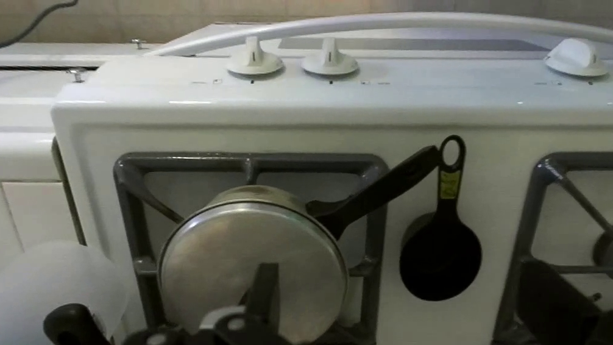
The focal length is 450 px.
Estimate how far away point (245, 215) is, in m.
0.35
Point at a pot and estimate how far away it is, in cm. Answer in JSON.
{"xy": [256, 227], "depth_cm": 34.9}
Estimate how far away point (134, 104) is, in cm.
39.1
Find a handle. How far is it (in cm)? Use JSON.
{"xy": [72, 331], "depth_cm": 33.2}
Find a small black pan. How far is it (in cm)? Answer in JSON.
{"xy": [440, 258], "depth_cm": 42.5}
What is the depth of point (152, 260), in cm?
46.3
